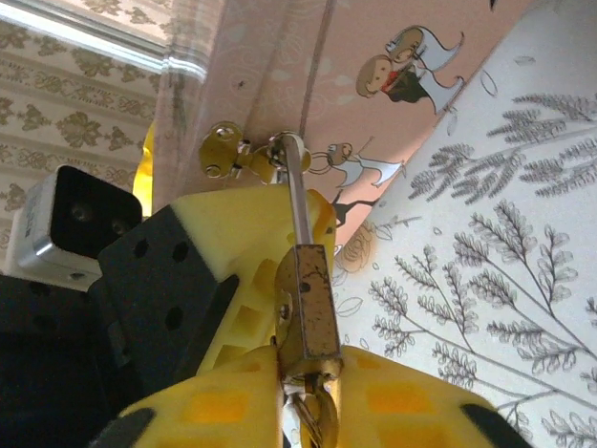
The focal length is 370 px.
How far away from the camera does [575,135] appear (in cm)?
11.1

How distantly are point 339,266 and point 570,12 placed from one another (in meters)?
0.139

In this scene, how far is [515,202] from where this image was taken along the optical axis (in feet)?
0.406

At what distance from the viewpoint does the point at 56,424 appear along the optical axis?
9.0 centimetres

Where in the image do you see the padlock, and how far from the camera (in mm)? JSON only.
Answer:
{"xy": [310, 301], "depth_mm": 81}

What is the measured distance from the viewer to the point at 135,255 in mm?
104

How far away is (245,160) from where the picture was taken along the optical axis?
129 millimetres

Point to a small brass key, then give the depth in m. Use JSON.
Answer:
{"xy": [321, 416], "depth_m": 0.081}

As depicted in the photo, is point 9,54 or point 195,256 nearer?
point 195,256

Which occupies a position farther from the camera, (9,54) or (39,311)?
(9,54)

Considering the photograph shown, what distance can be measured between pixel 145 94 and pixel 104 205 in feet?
2.211

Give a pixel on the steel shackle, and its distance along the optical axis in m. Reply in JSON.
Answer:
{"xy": [296, 186], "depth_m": 0.106}

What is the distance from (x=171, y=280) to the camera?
0.093 metres

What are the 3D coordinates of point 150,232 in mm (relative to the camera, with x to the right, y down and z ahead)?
(-41, 2, 104)

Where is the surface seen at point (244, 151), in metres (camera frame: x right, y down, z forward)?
(-0.018, -0.024, 0.126)

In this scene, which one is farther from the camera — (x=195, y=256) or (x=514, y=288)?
(x=514, y=288)

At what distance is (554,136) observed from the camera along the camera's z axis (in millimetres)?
116

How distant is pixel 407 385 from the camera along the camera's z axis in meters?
0.071

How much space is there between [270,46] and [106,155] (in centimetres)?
70.2

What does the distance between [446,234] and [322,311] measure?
8.5 centimetres
